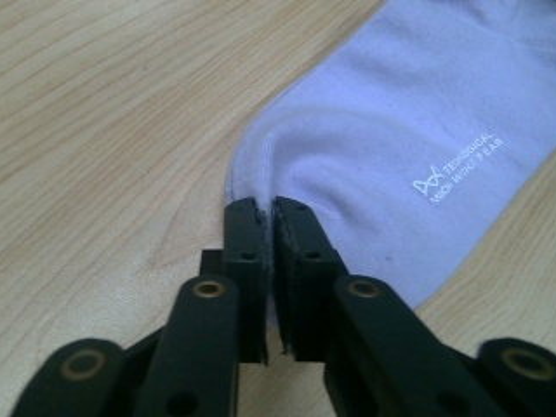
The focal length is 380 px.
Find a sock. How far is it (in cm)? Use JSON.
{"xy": [414, 131], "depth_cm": 12.7}
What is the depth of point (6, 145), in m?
0.13
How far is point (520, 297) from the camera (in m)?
0.12
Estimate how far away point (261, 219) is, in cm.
9.9
